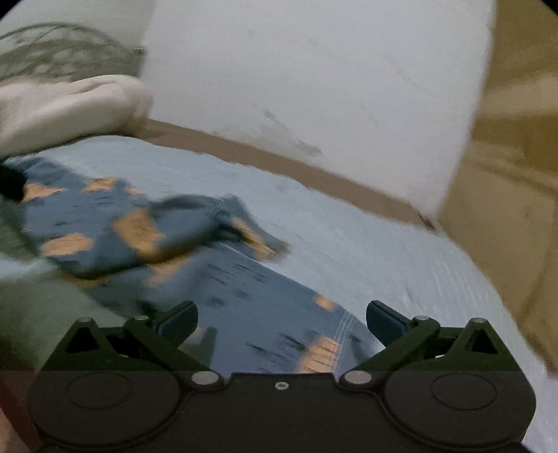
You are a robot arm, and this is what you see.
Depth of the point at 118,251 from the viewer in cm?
About 21 centimeters from the camera.

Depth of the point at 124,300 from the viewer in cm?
It's roughly 17 centimeters from the lens.

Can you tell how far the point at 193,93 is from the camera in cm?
It's roughly 147 centimeters from the lens.

